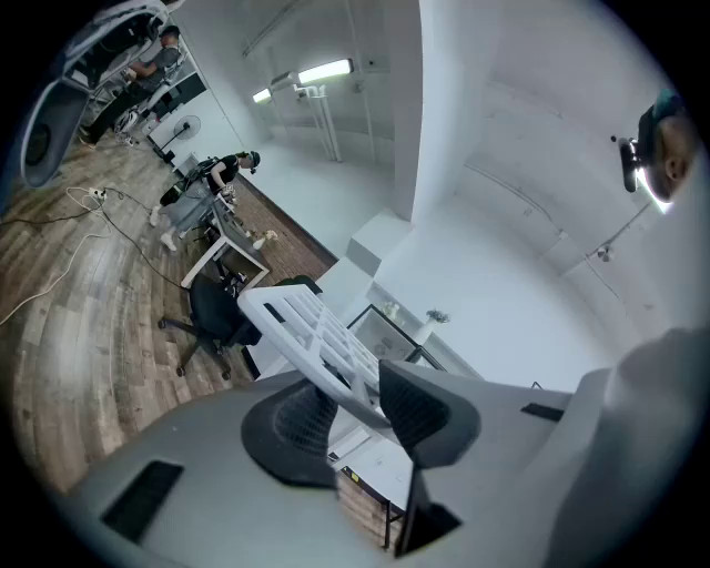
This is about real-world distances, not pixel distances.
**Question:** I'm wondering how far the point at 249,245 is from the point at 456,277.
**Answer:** Looks like 2.33 meters.

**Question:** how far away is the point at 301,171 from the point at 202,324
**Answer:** Looks like 2.92 meters.

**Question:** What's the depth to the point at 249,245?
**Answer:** Its depth is about 1.85 meters.

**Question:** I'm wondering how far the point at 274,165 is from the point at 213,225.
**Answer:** Just about 1.78 meters.

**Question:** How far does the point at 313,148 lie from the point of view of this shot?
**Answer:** Looks like 3.02 meters.

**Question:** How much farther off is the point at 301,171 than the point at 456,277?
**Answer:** About 1.23 meters further away.

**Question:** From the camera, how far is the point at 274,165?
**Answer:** Depth: 2.97 meters.

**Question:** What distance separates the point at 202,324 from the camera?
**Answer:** 0.78 meters from the camera.

